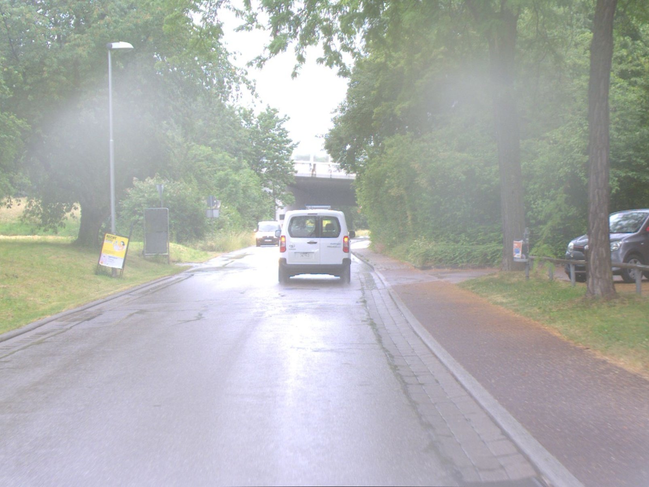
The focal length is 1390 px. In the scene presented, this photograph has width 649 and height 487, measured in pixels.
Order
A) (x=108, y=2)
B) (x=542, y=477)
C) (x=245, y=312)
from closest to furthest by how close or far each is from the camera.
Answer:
1. (x=542, y=477)
2. (x=245, y=312)
3. (x=108, y=2)

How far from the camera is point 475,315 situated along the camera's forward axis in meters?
20.0

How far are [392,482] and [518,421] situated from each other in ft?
7.42

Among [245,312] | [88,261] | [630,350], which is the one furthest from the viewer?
[88,261]

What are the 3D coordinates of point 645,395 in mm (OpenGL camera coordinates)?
(2566, -1206, -11099)

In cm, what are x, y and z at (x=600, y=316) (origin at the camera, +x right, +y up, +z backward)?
(352, -92, -1768)

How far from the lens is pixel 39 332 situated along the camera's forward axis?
763 inches

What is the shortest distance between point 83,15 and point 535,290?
22258mm

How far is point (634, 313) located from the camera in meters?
17.8

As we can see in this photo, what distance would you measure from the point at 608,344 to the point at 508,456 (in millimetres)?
6335

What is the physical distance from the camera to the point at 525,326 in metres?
18.1

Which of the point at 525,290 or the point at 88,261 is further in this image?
the point at 88,261

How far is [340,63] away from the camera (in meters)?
34.8

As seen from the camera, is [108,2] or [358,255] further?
[108,2]

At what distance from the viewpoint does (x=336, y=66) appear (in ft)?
113

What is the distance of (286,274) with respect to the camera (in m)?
33.8

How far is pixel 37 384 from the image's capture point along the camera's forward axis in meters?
13.0

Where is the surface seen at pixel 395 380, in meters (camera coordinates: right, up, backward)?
(0.65, -1.25, -12.76)

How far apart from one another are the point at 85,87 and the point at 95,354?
3295 cm

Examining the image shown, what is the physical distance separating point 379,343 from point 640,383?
5.13 meters

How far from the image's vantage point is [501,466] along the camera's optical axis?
8499mm

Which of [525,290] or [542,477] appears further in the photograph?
[525,290]

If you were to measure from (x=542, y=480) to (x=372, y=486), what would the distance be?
40.2 inches
